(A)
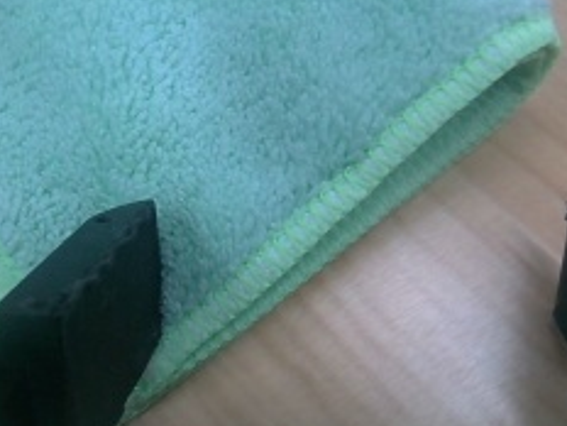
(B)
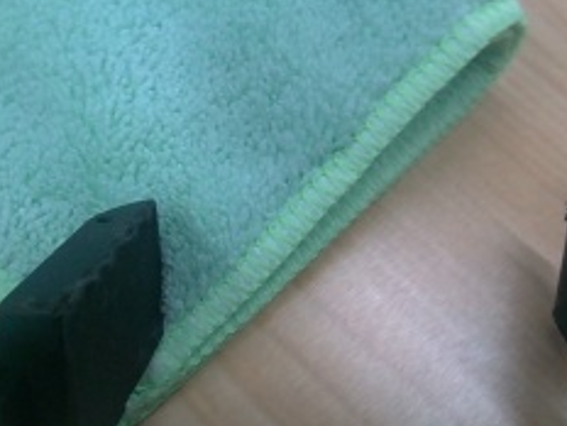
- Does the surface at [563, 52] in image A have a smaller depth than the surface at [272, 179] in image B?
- no
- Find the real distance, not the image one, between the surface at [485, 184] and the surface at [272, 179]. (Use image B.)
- 5.2 centimeters
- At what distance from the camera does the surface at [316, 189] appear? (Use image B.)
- 8.6 centimeters
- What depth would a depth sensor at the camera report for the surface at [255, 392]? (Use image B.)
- 10.0 centimeters
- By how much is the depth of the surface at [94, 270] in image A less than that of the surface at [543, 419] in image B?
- 2.4 centimeters
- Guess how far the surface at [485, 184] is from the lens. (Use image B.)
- 11.3 centimeters
